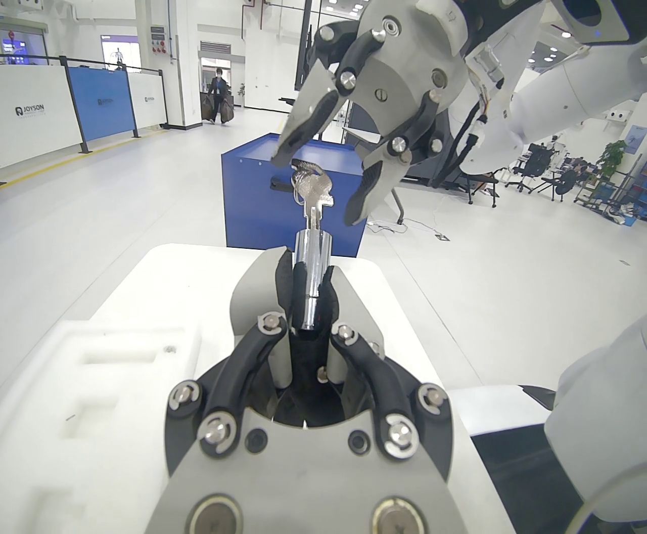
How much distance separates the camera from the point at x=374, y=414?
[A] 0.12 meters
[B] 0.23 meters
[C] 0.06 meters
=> [C]
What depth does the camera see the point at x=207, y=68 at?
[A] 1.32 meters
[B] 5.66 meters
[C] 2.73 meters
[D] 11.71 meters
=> [B]
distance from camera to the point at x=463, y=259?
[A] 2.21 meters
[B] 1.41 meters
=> [A]
